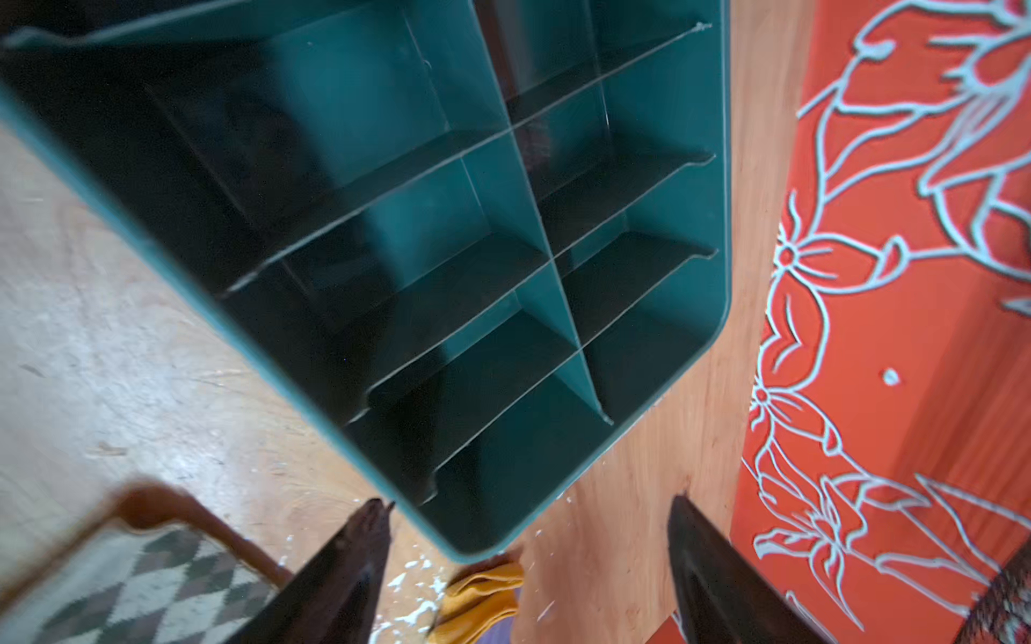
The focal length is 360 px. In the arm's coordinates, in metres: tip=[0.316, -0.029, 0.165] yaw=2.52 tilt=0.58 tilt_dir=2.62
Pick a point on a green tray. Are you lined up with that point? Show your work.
Green tray: pixel (463, 253)
Spot straight below the gripper: (405, 353)
Gap right in the picture: about 0.053 m
Gap up in the picture: about 0.027 m
Picture right, in the arm's axes = (cos(yaw), sin(yaw)) = (cos(2.52), sin(2.52)) = (-0.813, 0.582)
Picture up, in the arm's axes = (-sin(yaw), cos(yaw)) = (-0.582, -0.813)
Move = gap right * picture right + gap up * picture up = 0.053 * (-0.813, 0.582) + 0.027 * (-0.582, -0.813) = (-0.059, 0.009) m
Goal = tip + move = (0.316, -0.029) + (-0.059, 0.009) = (0.257, -0.020) m
Length of the move = sqrt((-0.059)^2 + 0.009^2) = 0.060 m
Lined up (within 0.02 m)? 0.060 >= 0.02, so no
